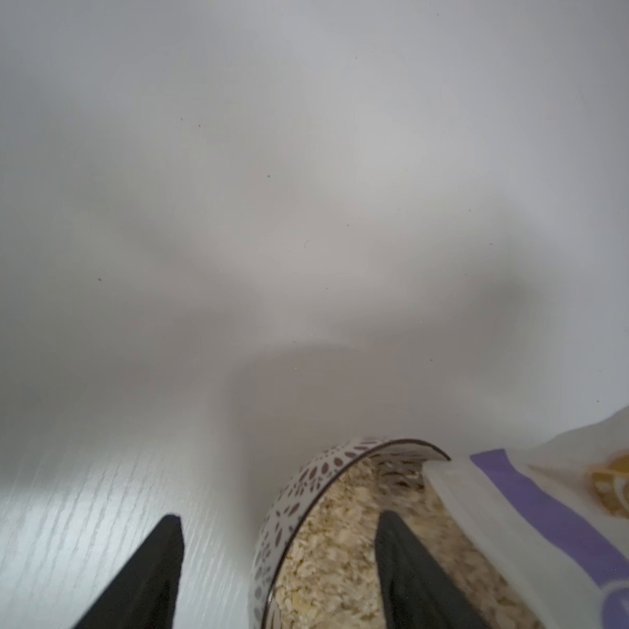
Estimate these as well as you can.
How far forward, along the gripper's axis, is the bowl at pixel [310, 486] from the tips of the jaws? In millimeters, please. 29 millimeters
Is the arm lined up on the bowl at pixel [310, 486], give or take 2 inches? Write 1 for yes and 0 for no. 1
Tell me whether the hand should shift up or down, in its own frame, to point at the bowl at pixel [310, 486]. down
